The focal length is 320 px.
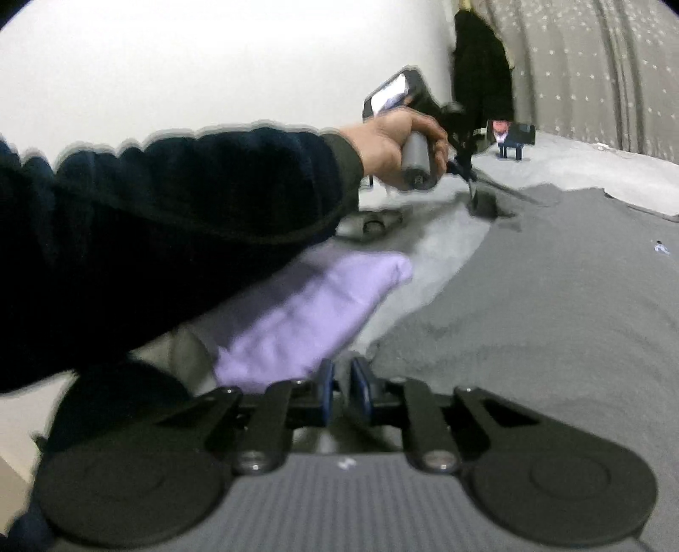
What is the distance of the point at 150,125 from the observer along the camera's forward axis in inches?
28.20

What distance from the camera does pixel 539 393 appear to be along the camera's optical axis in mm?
152

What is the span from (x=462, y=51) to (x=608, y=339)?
2.461 metres

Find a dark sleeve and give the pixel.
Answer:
[170, 204]

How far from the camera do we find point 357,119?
1332mm

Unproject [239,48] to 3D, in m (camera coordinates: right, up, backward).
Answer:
(-0.374, 0.868, -0.826)

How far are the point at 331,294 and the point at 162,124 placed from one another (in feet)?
2.953

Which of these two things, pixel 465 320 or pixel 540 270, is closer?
pixel 465 320

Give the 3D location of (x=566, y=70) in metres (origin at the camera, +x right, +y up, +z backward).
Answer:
(1.626, 1.634, -1.438)

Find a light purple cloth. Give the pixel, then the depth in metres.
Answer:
[306,314], 0.226 metres

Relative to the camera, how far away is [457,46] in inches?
68.23

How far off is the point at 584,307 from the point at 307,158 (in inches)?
9.87

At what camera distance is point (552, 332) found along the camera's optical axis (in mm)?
193

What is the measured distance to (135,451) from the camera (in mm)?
50

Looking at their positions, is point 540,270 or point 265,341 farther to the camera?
point 540,270

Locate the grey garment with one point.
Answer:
(531, 297)

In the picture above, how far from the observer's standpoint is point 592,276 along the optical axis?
0.236 m

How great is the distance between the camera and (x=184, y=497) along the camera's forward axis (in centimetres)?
4.1

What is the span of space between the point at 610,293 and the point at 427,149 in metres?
0.238

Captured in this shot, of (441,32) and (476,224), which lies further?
(441,32)
